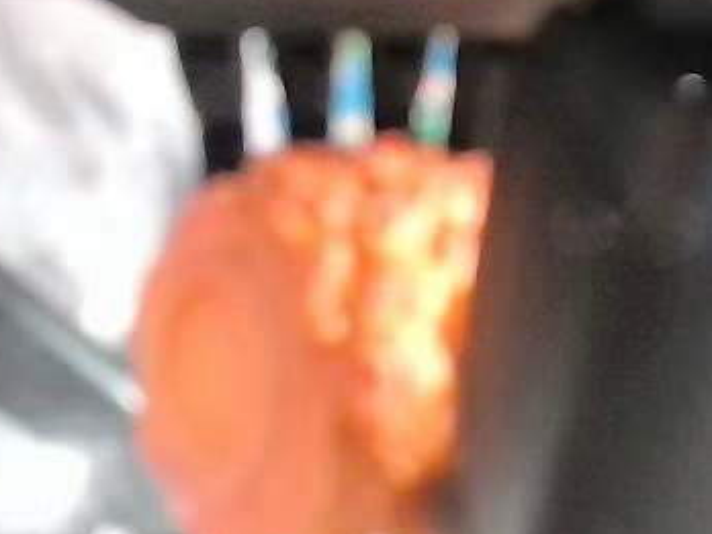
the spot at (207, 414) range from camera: 13.6 cm
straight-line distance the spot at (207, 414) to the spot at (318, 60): 8.0 cm
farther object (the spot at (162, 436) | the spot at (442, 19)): the spot at (162, 436)
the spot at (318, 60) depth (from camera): 13.2 cm
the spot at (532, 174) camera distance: 6.5 cm
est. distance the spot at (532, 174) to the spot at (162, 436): 11.2 cm
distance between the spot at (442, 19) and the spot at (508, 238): 3.4 cm
